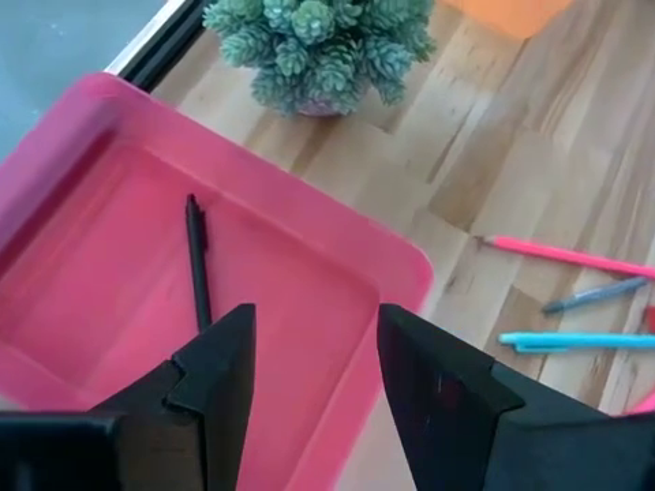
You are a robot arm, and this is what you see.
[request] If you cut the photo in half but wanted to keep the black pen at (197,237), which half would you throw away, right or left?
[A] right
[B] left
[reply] [A]
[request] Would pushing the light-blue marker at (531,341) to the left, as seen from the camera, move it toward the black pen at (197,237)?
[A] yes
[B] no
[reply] [A]
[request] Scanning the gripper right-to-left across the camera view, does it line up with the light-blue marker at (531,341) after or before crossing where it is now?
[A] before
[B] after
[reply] [A]
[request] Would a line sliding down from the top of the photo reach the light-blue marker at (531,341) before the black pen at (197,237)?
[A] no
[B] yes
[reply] [A]
